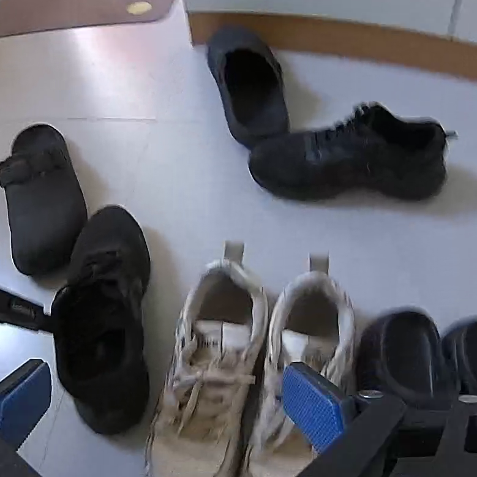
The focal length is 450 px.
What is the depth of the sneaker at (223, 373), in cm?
44.5
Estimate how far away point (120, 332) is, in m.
0.511
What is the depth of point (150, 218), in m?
0.658
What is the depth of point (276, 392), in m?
0.407
